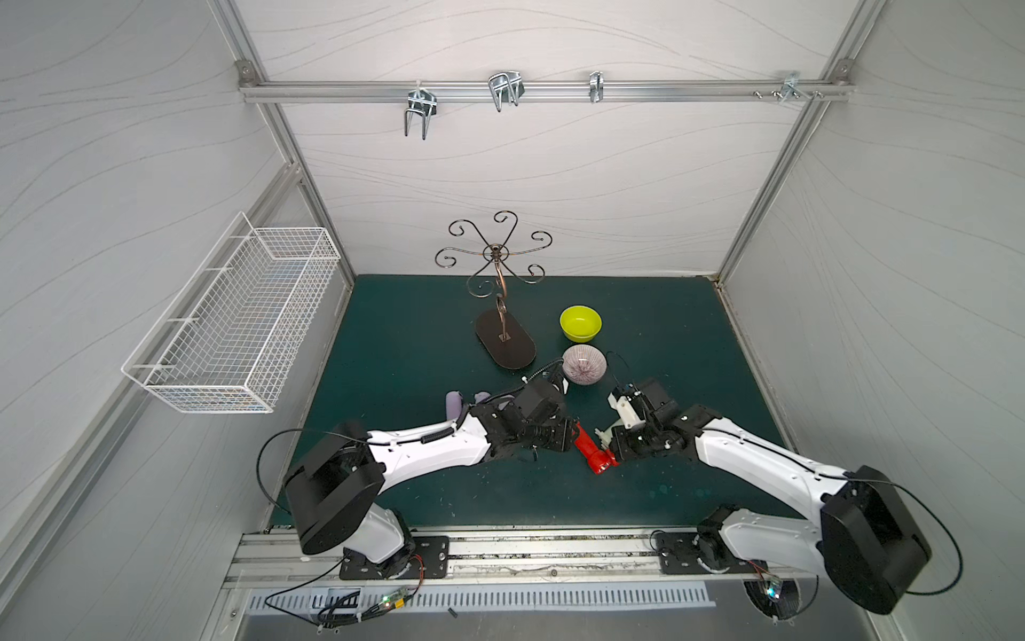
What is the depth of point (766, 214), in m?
1.059
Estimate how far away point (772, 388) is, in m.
1.042
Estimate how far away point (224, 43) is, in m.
0.745
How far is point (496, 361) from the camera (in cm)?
102.3
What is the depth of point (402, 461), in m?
0.474
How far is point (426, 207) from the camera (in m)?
1.061
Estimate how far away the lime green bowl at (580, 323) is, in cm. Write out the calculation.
Edges: (560, 323), (601, 323)
True size ≈ 11.4 cm
Apparent size = 601 - 560 = 41 px
Focal length ≈ 390 px
Distance = focal length · true size / apparent size = 390 · 11.4 / 41 = 108.4 cm
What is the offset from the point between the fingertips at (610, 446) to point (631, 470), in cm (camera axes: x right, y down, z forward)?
4.7, 5.2, -0.1
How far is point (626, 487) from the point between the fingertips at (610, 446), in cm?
9.2
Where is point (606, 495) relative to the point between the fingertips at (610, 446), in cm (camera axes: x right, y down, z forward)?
-1.4, 9.4, -3.0
